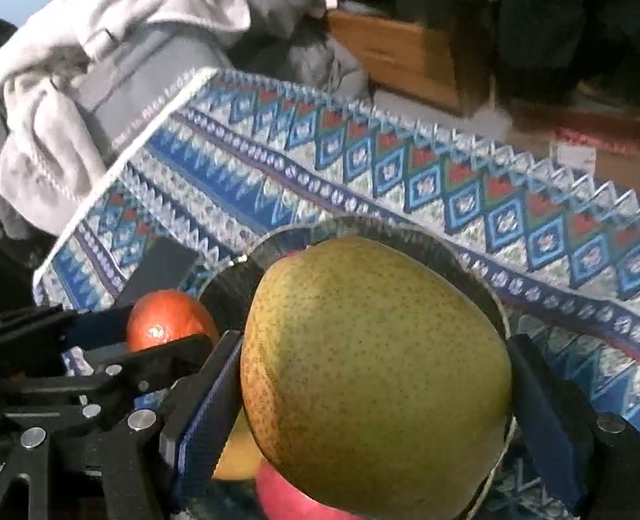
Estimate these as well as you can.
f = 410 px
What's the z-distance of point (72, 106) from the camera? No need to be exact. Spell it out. seventeen inches
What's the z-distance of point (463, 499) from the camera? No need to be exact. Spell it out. four inches
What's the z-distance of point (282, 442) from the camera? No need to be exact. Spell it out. four inches
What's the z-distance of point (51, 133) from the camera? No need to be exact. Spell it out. seventeen inches
